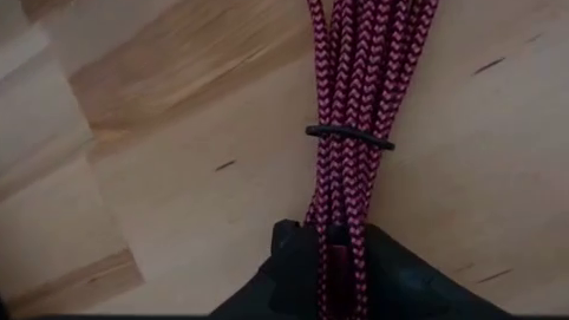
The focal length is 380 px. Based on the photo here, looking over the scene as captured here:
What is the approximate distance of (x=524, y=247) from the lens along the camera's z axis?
0.098 m

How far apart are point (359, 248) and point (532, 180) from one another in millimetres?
51

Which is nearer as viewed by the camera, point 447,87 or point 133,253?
point 447,87

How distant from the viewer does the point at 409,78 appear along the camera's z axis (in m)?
0.094

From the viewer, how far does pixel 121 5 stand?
4.86 inches

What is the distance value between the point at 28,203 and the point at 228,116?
79 mm

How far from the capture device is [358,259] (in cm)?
8.9

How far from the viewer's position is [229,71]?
4.62 inches

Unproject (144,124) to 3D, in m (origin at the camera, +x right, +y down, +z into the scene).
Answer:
(-0.044, -0.011, 0.124)

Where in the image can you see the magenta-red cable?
(354, 70)

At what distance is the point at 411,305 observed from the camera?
0.209 feet

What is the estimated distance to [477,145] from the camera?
0.094 metres

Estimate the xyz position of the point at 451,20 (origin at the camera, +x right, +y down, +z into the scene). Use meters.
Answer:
(0.042, -0.035, 0.096)

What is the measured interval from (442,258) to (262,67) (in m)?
0.075

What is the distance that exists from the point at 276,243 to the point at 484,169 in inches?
2.34

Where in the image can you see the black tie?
(338, 219)

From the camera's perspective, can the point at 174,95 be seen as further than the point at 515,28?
Yes

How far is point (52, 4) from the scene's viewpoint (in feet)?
0.421
